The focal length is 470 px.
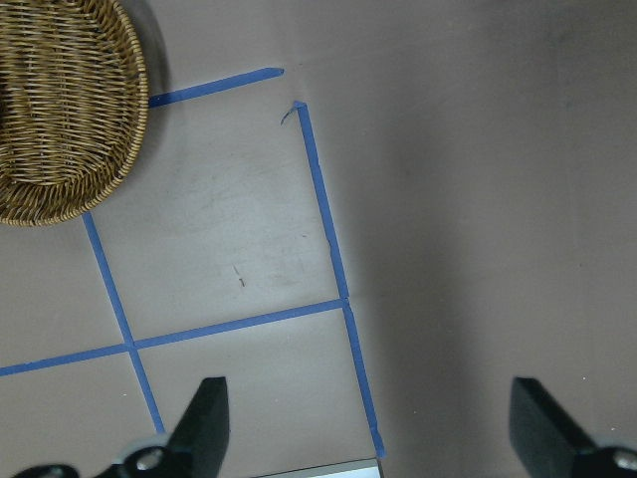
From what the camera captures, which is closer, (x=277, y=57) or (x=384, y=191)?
(x=277, y=57)

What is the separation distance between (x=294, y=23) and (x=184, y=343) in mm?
341

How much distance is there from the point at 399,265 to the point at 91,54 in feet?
1.153

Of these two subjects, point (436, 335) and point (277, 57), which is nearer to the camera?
point (277, 57)

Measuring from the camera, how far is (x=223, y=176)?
45.4 cm

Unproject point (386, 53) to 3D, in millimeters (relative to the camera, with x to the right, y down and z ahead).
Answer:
(54, -168, 422)

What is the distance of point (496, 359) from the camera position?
0.496 metres

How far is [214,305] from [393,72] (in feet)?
0.960

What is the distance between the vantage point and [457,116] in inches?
17.08

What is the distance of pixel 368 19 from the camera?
41.5 cm

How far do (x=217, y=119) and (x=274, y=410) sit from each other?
31.9cm

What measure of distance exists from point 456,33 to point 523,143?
0.119m

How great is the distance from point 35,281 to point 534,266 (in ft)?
1.698

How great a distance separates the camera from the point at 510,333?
0.488 m

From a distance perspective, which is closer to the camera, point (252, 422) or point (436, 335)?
point (436, 335)

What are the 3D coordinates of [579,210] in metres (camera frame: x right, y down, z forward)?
(0.247, -0.027, 0.454)

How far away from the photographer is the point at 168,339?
0.500 m

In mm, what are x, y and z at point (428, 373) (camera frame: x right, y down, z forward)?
(109, 147, 503)

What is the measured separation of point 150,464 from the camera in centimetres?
9.5

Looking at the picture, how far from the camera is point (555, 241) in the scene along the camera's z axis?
462 mm

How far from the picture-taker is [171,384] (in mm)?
515
